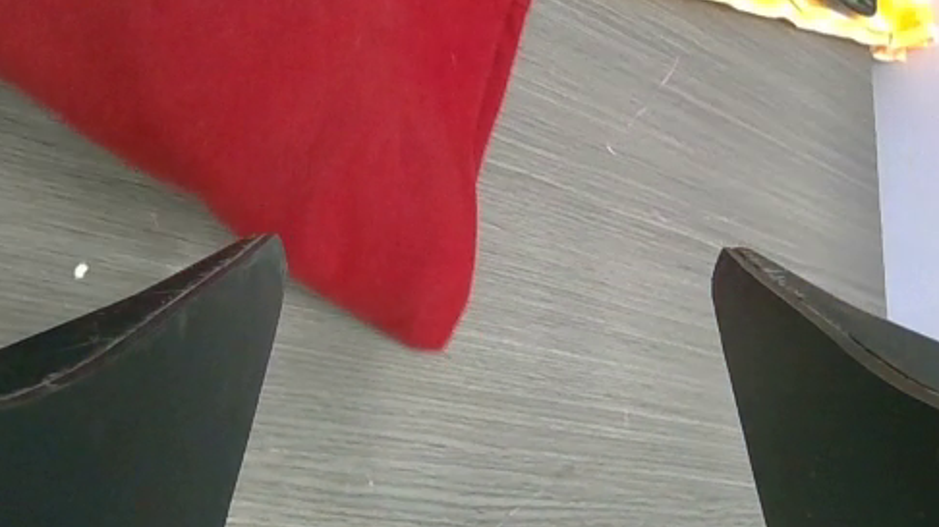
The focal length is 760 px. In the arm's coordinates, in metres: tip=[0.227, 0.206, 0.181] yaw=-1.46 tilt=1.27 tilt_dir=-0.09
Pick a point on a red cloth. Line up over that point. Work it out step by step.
Red cloth: at (319, 99)
Going straight down, the gripper lands at: (254, 345)
Error right in the image ≈ 0.001 m
Error up in the image ≈ 0.084 m
Image right, in the arm's axes = (cos(yaw), sin(yaw)) = (cos(-1.46), sin(-1.46)) = (0.111, -0.994)
Image up, in the arm's axes = (-sin(yaw), cos(yaw)) = (0.994, 0.111)
Move = error right × image right + error up × image up = 0.001 × (0.111, -0.994) + 0.084 × (0.994, 0.111) = (0.084, 0.008) m
Target = tip + move = (0.227, 0.206) + (0.084, 0.008) = (0.311, 0.214) m
Length of the move = √(0.084² + 0.008²) = 0.084 m
Lined up before the move (within 0.02 m)? 0.084 ≥ 0.02, so no
